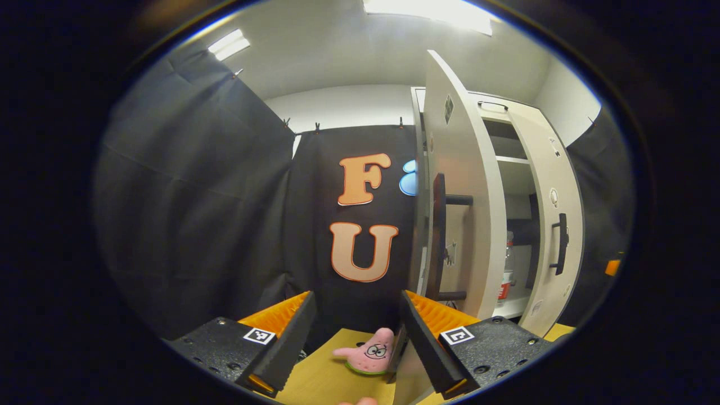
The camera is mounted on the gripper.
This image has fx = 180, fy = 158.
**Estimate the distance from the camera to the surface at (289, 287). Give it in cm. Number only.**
76.6

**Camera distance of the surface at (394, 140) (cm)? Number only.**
90.7

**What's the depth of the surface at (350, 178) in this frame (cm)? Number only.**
90.3

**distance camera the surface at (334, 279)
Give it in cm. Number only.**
82.3

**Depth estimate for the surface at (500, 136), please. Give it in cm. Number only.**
42.1

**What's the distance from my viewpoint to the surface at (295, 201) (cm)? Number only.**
89.2

